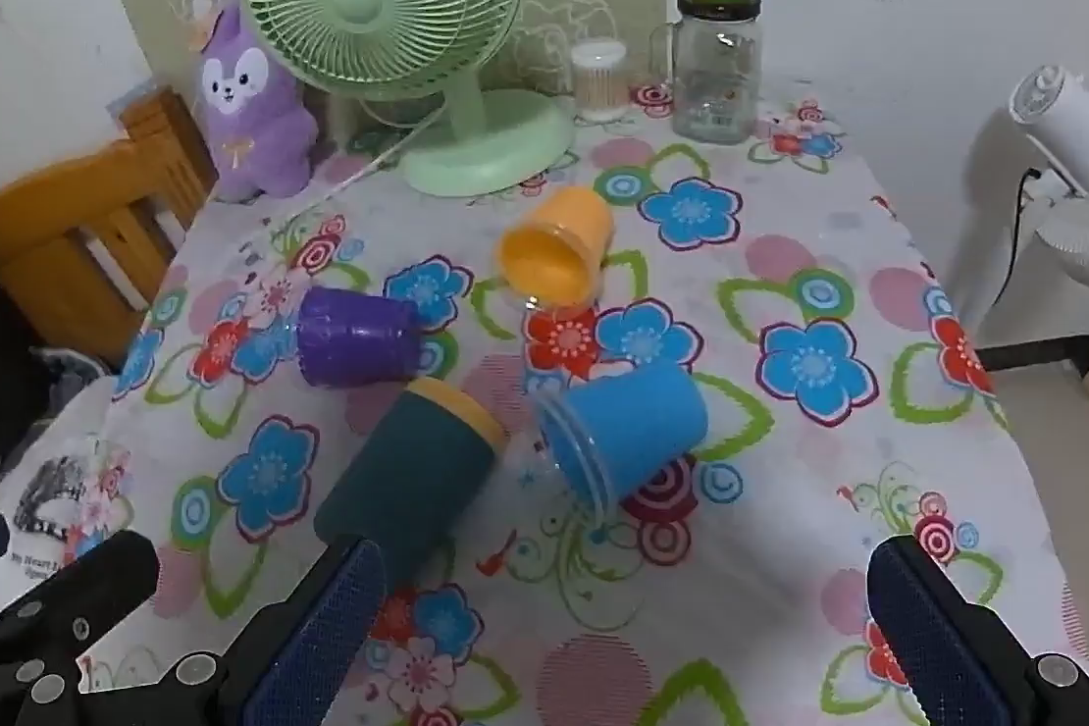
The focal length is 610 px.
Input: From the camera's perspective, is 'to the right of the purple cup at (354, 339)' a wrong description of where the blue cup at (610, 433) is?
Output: no
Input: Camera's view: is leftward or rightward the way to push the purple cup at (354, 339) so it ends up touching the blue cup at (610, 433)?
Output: rightward
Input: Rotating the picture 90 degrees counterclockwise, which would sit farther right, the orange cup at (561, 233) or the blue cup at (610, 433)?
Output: the blue cup
